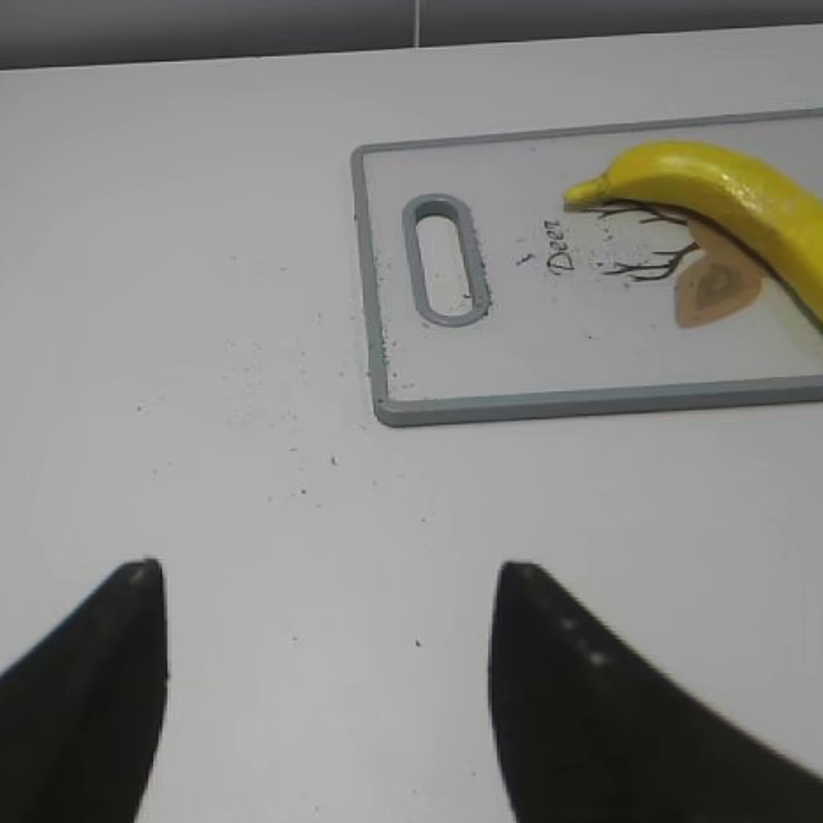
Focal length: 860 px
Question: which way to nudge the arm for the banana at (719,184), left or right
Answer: Right

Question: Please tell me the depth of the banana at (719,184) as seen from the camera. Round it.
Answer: 47 cm

